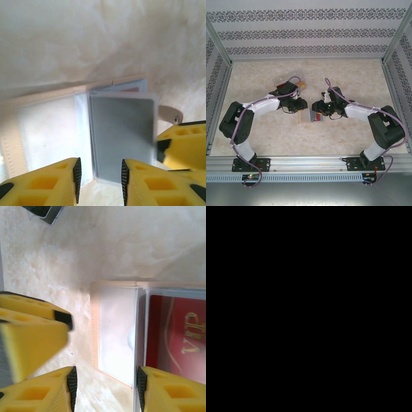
Centering the tool tip on the red credit card @ (188, 339) calls for a sideways translation of 5.4 centimetres right.
The left/right gap between the gripper fingers and the holder @ (115, 331) measures 0.9 centimetres right.
The approach-axis offset between the TCP and the holder @ (115, 331) is 8.2 centimetres.
The distance from the camera to the red credit card @ (188, 339) is 11.2 centimetres.
Measured in the wrist cam image, the red credit card @ (188, 339)'s vertical distance from the end effector's aim line is 0.6 centimetres up.
